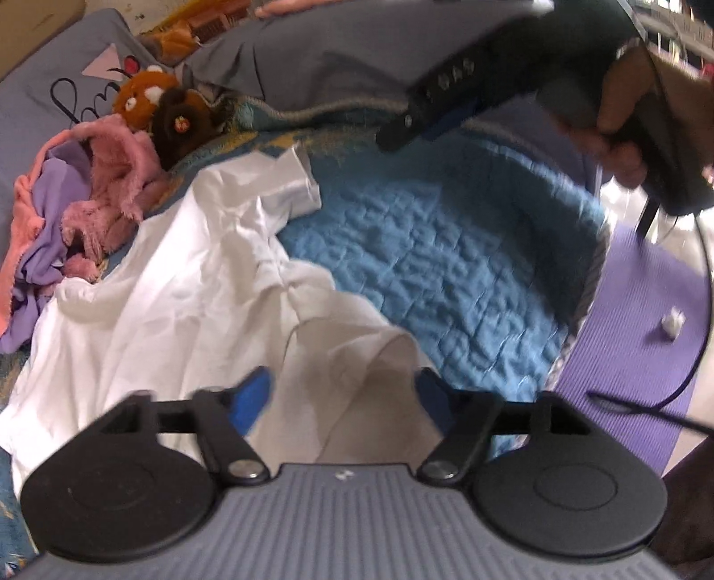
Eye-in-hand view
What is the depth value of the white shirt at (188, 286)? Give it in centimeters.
25.5 centimeters

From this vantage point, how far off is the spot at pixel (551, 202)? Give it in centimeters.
20.3 centimeters

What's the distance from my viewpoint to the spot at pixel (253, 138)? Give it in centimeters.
47.5 centimeters

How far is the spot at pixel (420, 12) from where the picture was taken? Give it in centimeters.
26.1 centimeters

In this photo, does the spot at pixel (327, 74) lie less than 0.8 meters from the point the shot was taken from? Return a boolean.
true

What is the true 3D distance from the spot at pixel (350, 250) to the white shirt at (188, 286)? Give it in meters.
0.137 meters

